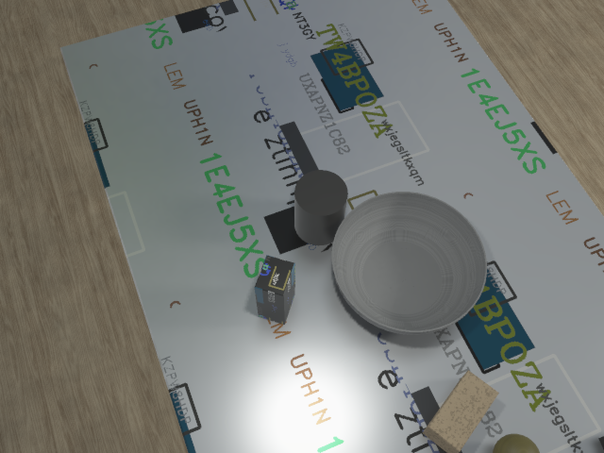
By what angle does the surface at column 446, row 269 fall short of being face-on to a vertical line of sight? Approx. 33 deg.
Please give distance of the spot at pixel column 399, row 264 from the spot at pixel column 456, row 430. Approx. 18.7 cm.
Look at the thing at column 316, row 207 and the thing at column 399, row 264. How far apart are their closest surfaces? Approx. 0.4 cm.
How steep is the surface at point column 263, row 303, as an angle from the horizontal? Approx. 90 deg.
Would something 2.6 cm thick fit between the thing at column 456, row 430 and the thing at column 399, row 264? Yes.
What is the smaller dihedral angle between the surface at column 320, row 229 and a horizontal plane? Approx. 90 deg.
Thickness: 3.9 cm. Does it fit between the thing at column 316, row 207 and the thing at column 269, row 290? Yes.
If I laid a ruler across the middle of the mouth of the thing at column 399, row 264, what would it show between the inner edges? Approx. 15.5 cm.
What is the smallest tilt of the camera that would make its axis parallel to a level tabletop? Approx. 62 deg.
